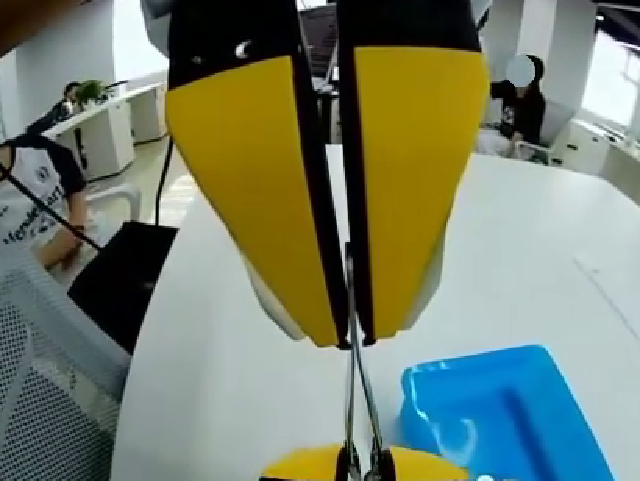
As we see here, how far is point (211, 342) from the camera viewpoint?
27.9cm

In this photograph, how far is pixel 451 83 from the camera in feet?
0.141

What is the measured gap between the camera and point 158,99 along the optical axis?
11.487 feet

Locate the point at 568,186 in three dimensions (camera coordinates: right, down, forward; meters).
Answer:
(0.624, -0.171, 0.669)

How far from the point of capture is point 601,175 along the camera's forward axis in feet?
6.898

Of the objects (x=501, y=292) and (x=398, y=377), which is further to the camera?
(x=501, y=292)

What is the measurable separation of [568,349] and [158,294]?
447mm

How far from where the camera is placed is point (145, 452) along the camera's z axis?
18.7cm

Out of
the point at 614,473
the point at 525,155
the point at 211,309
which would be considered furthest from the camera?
the point at 525,155

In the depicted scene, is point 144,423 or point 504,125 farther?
point 504,125

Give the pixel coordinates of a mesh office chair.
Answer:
(10,450)

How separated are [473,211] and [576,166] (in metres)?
3.160

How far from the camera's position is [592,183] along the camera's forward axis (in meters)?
0.736

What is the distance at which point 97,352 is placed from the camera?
0.231 metres

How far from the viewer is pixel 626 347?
0.808 feet

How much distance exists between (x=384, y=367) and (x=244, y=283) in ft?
0.568

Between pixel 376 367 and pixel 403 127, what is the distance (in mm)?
244

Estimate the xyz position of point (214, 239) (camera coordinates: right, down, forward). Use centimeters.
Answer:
(-13.8, -0.5, 41.9)
